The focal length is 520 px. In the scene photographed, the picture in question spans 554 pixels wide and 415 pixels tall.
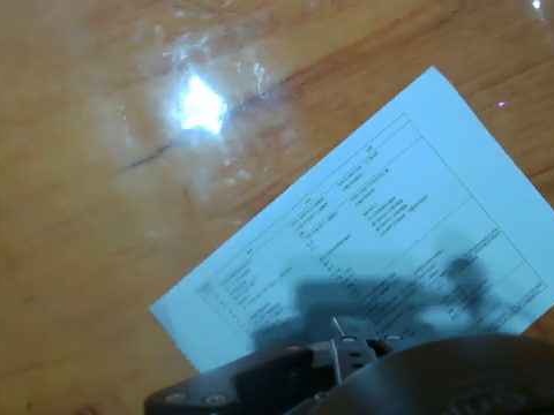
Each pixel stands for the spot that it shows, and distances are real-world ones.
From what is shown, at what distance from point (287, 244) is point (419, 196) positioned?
66 millimetres

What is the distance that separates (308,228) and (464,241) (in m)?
0.074

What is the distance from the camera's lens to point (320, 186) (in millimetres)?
243

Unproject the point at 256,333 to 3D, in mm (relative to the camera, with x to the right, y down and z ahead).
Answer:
(-9, 59, 243)

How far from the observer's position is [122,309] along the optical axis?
24.3 cm

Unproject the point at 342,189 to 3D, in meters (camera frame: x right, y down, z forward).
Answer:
(0.030, -0.008, 0.244)

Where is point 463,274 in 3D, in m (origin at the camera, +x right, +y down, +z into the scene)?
(0.088, 0.032, 0.249)

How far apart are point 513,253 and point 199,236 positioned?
149 millimetres

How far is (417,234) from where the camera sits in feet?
0.808

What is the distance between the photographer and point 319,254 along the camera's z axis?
243mm

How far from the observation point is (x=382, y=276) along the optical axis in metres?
0.245

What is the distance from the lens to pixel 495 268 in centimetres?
25.0

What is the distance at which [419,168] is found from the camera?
24.6 centimetres

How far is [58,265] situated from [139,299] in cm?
4.1

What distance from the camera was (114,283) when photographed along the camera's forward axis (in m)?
0.243

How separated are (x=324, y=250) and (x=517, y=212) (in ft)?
0.306

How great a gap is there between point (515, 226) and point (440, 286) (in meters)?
0.046

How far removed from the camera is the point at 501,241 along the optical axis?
250mm
